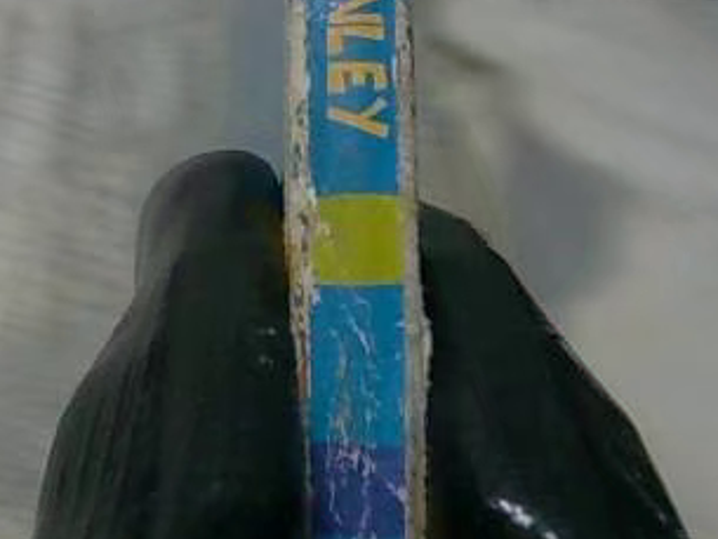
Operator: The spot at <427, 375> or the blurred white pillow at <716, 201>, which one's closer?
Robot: That's the spot at <427, 375>.
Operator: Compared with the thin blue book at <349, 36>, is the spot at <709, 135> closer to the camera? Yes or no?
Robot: No
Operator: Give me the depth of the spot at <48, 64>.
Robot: 57.2 cm from the camera.
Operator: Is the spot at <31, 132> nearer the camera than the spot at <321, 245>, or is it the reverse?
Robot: The spot at <321, 245> is in front.
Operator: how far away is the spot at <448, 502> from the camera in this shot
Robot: Estimated at 6.6 cm.
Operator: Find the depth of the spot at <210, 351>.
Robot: About 6.6 cm from the camera.
